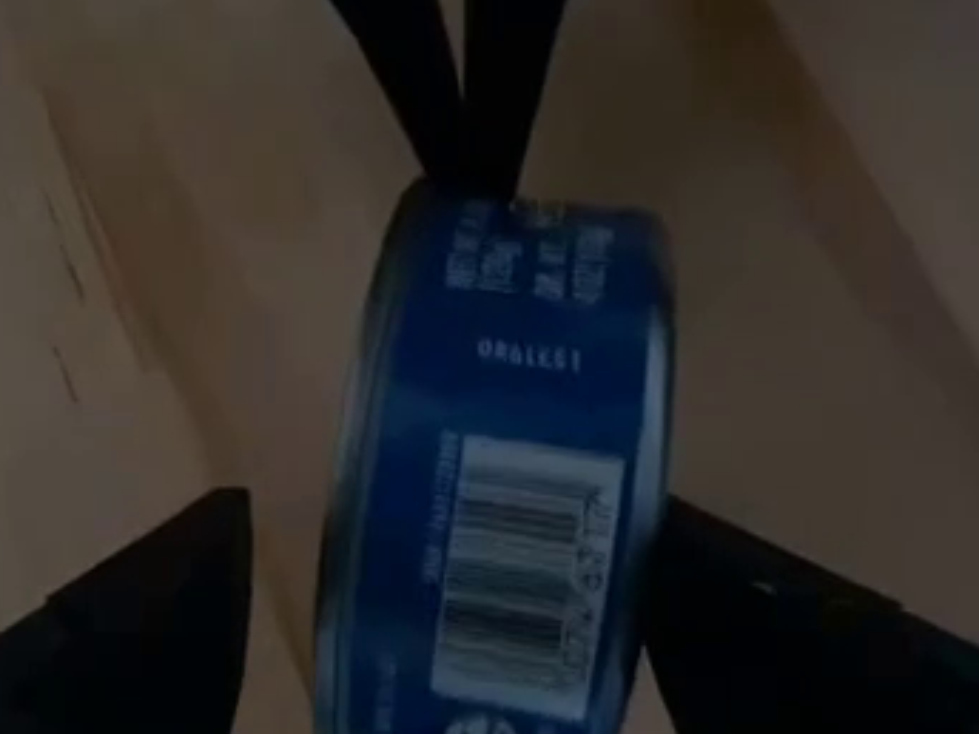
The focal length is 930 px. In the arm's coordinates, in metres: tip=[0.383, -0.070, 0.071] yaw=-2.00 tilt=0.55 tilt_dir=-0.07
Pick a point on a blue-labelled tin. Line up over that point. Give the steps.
Blue-labelled tin: at (496, 499)
Where the gripper would land: (458, 537)
Error right in the image ≈ 0.005 m
Error up in the image ≈ 0.004 m
Image right, in the arm's axes = (cos(yaw), sin(yaw)) = (cos(-2.00), sin(-2.00)) = (-0.416, -0.909)
Image up, in the arm's axes = (-sin(yaw), cos(yaw)) = (0.909, -0.416)
Move = error right × image right + error up × image up = 0.005 × (-0.416, -0.909) + 0.004 × (0.909, -0.416) = (0.002, -0.006) m
Goal = tip + move = (0.383, -0.070) + (0.002, -0.006) = (0.385, -0.076) m
Length of the move = √(0.002² + (-0.006)²) = 0.006 m
Lined up before moving (within 0.02 m)? 0.006 < 0.02, so yes
